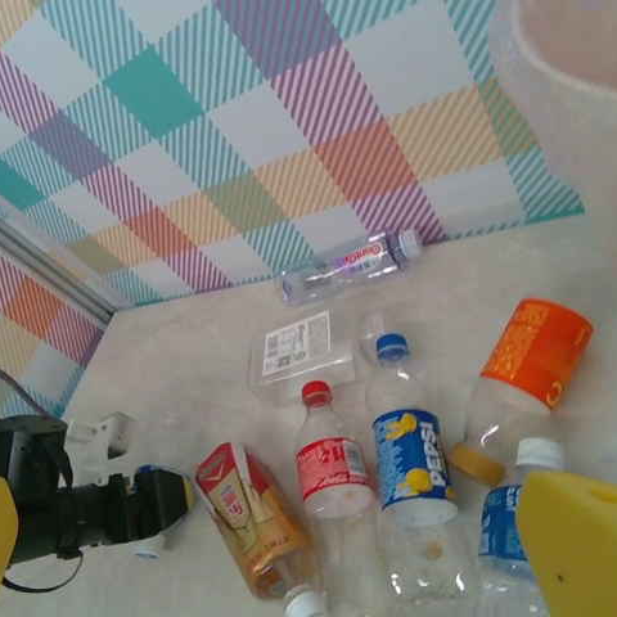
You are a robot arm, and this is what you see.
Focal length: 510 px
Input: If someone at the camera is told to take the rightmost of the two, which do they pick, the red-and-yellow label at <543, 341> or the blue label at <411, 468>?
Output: The red-and-yellow label
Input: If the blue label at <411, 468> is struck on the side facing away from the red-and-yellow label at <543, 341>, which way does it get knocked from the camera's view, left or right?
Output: Right
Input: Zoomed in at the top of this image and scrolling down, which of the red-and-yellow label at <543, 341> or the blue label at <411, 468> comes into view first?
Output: The red-and-yellow label
